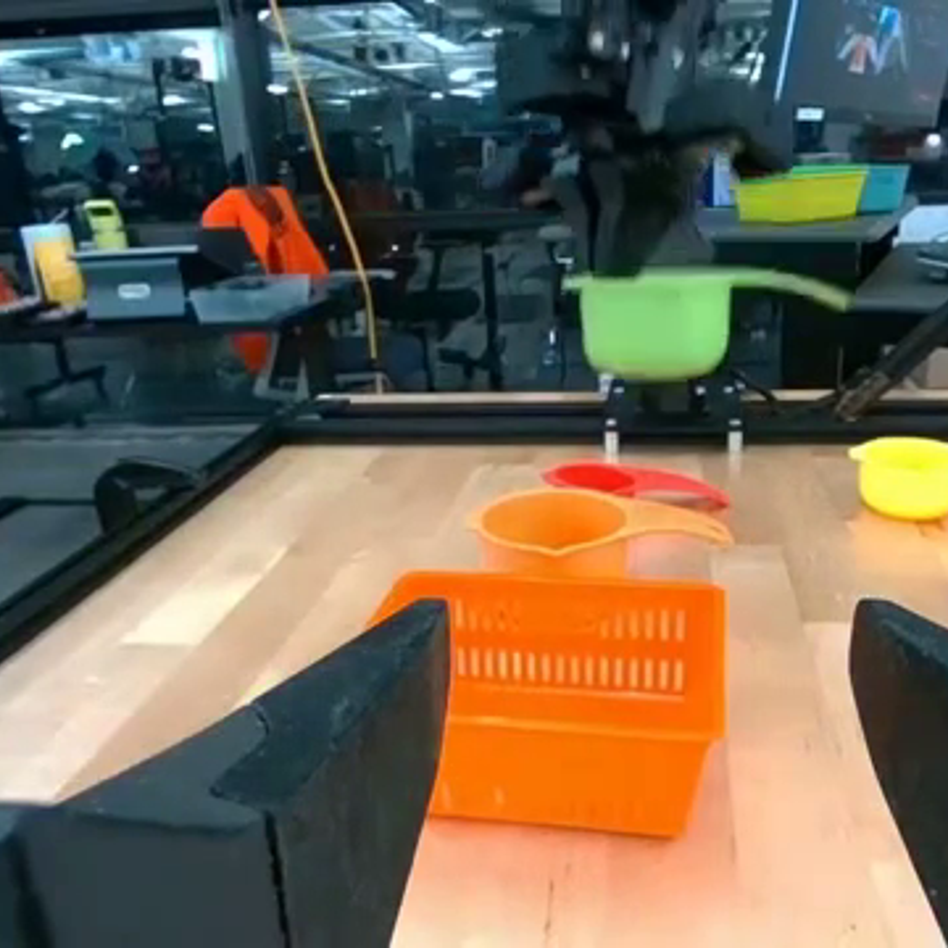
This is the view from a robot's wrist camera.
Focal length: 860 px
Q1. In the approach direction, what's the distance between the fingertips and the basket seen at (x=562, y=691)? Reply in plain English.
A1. Around 25.3 cm to go.

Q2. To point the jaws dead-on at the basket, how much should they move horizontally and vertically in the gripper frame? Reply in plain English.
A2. Jog 1.4 cm left and 17.7 cm down.

